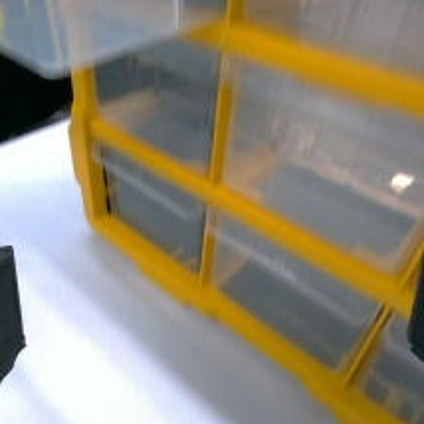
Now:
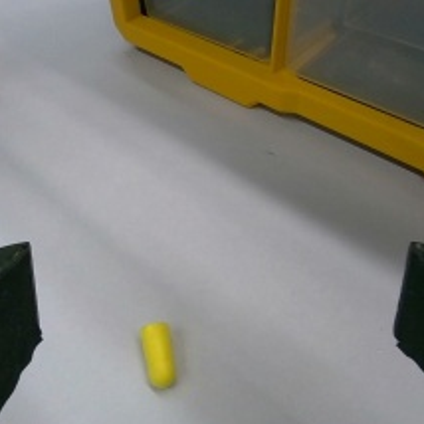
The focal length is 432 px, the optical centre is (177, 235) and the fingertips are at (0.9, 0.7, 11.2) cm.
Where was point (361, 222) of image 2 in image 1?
[259, 422]
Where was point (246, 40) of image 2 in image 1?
[183, 251]
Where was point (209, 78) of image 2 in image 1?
[154, 277]
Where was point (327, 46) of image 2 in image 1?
[237, 271]
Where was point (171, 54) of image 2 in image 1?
[127, 251]
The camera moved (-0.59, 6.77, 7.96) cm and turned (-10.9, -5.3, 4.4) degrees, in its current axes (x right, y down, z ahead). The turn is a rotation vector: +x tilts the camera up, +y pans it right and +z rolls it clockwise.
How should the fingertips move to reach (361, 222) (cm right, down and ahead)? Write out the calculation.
In image 1: (259, 422)
Lens distortion: small
Corrected for the turn = (259, 422) rotated by (10.9, 5.3, -4.4) degrees = (306, 326)
Disparity in y = 326 - 222 = 104 px
Pixels from centre = 326 - 235 = 91 px
Depth = (focal length * move down - pixels from centre * move ahead) / disparity = (432 * 6.77 - 91 * 7.96) / 104 = (2924.64 - 724.36) / 104 = 2200.28 / 104 = 21.2 cm
Right of the camera = (x - centre x) * depth / focal length = (361 - 177) * 21.2 / 432 = 9.0 cm
Down from the camera = (y - centre y) * depth / focal length = (222 - 235) * 21.2 / 432 = -0.6 cm
Offset = (right, down, depth) - fingertips = (9.0, -0.6, 21.2) - (0.9, 0.7, 11.2) = (8.1, -1.3, 10.0) cm
Would closing now pinch that exact spot? no
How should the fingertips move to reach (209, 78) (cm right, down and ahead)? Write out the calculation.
In image 1: (154, 277)
Lens distortion: small
Corrected for the turn = (154, 277) rotated by (10.9, 5.3, -4.4) degrees = (194, 195)
Disparity in y = 195 - 78 = 117 px
Pixels from centre = 195 - 235 = -40 px
Depth = (focal length * move down - pixels from centre * move ahead) / disparity = (432 * 6.77 - (-40) * 7.96) / 117 = (2924.64 - (-318.4)) / 117 = 3243.04 / 117 = 27.7 cm
Right of the camera = (x - centre x) * depth / focal length = (209 - 177) * 27.7 / 432 = 2.1 cm
Down from the camera = (y - centre y) * depth / focal length = (78 - 235) * 27.7 / 432 = -10.1 cm
Offset = (right, down, depth) - fingertips = (2.1, -10.1, 27.7) - (0.9, 0.7, 11.2) = (1.2, -10.8, 16.5) cm
Would closing now pinch that exact spot? no
